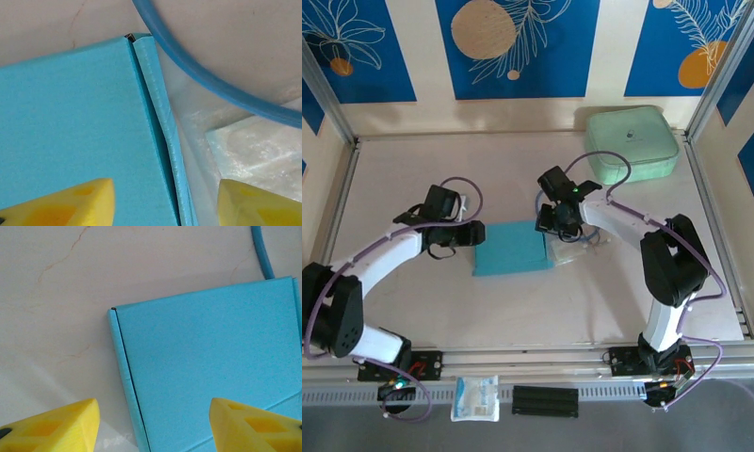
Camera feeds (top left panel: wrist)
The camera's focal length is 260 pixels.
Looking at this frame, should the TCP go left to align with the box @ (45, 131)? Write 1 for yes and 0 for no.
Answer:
1
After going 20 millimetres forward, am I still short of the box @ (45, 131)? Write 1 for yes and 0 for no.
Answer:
1
